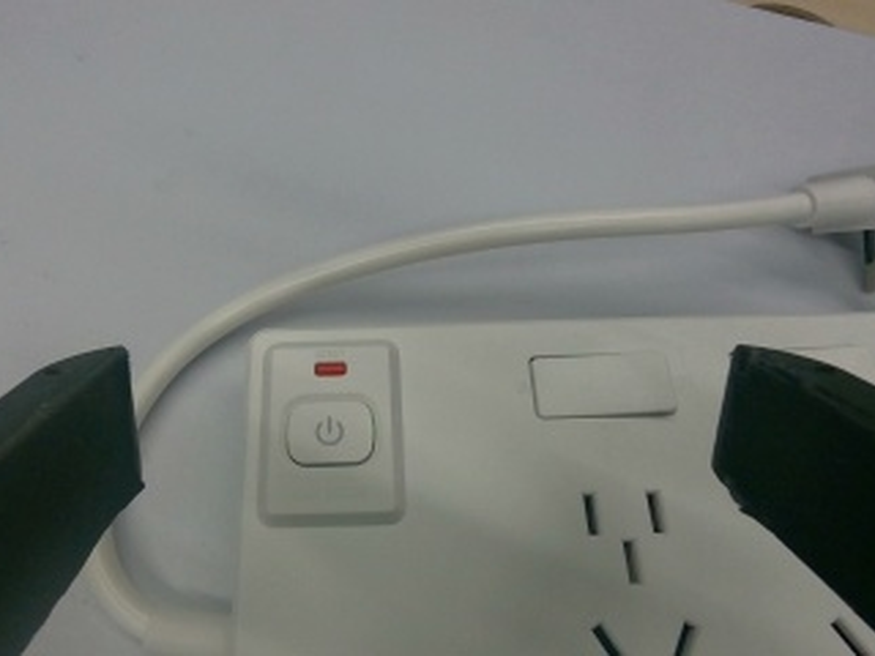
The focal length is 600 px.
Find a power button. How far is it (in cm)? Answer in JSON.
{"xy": [332, 422], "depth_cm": 12.3}
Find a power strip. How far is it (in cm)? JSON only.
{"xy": [490, 512], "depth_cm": 11.7}
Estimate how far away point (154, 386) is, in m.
0.148
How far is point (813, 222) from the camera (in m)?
0.146
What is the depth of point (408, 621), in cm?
11.0
